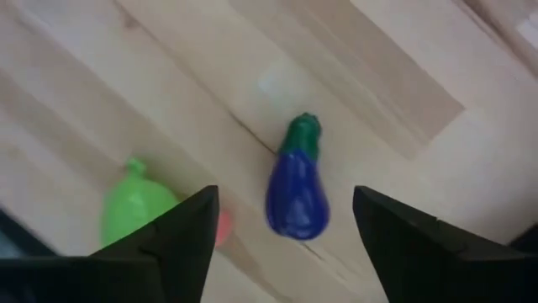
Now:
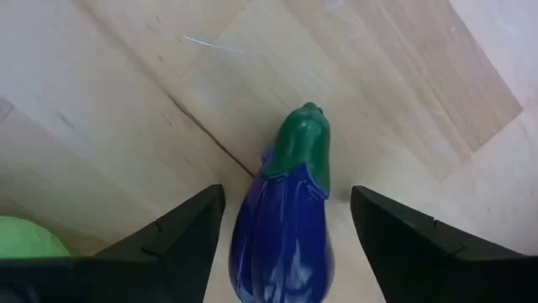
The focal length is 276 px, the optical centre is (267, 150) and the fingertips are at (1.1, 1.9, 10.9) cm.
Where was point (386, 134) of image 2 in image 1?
[362, 126]
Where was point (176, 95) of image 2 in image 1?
[233, 111]
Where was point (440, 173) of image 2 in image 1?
[406, 153]
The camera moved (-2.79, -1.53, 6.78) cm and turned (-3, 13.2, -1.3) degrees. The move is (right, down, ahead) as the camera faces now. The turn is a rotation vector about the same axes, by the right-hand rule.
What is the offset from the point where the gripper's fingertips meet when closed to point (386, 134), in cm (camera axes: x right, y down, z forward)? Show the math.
Match in image 1: (362, 126)
Lens distortion: small
Without the rotation = (362, 126) rotated by (3, -13.2, 1.3) degrees = (296, 114)
Parallax in x = 296 - 386 = -90 px
Pixels from centre = 296 - 267 = 29 px
Depth = (focal length · move right - pixels from centre · move ahead) / parallax = (276 · (-2.79) - 29 · 6.78) / (-90) = (-770.04 - 196.62) / (-90) = -966.66 / (-90) = 10.7 cm
Right of the camera = (x - centre x) · depth / focal length = (386 - 267) · 10.7 / 276 = 4.6 cm
Down from the camera = (y - centre y) · depth / focal length = (134 - 150) · 10.7 / 276 = -0.6 cm
Offset = (right, down, depth) - fingertips = (4.6, -0.6, 10.7) - (1.1, 1.9, 10.9) = (3.5, -2.5, -0.2) cm
Would closing now pinch that exact spot? no
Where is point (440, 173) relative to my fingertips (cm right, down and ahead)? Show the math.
Match in image 1: (406, 153)
Lens distortion: small
Without the rotation = (406, 153) rotated by (3, -13.2, 1.3) degrees = (334, 141)
Parallax in x = 334 - 440 = -106 px
Pixels from centre = 334 - 267 = 67 px
Depth = (focal length · move right - pixels from centre · move ahead) / parallax = (276 · (-2.79) - 67 · 6.78) / (-106) = (-770.04 - 454.26) / (-106) = -1224.3 / (-106) = 11.5 cm
Right of the camera = (x - centre x) · depth / focal length = (440 - 267) · 11.5 / 276 = 7.2 cm
Down from the camera = (y - centre y) · depth / focal length = (173 - 150) · 11.5 / 276 = 1.0 cm
Offset = (right, down, depth) - fingertips = (7.2, 1.0, 11.5) - (1.1, 1.9, 10.9) = (6.1, -0.9, 0.6) cm
Would closing now pinch that exact spot? no
